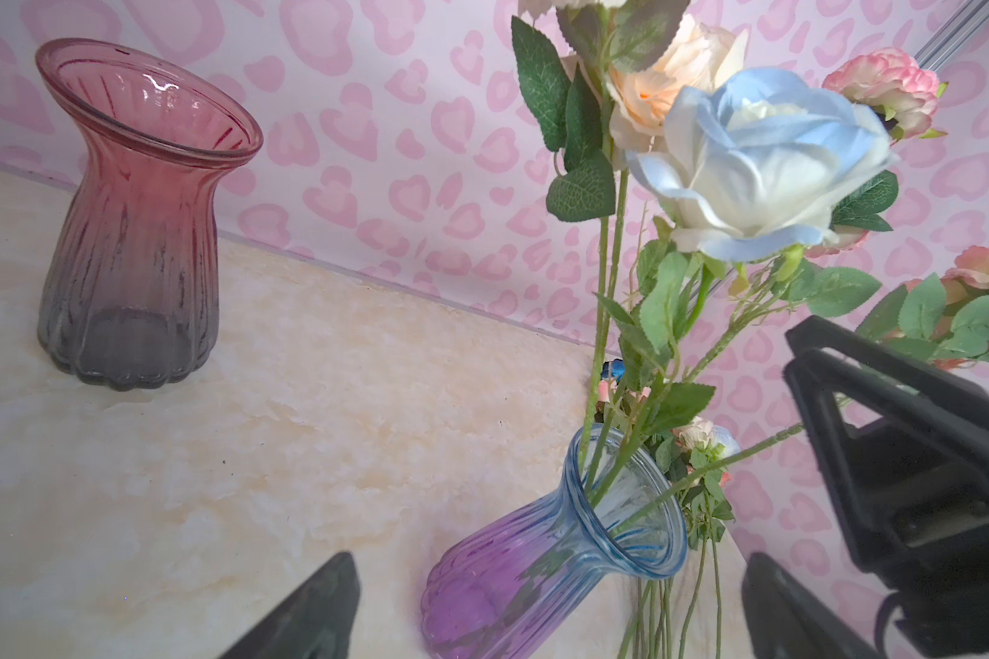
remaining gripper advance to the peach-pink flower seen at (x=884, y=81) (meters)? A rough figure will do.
About 0.26 meters.

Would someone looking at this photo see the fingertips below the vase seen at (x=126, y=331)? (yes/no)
Yes.

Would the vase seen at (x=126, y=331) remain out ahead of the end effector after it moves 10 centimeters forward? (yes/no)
Yes.

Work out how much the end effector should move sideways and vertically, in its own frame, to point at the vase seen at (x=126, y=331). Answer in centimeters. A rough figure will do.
31 centimeters left / 4 centimeters down.

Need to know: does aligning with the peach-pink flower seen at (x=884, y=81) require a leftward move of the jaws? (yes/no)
No.

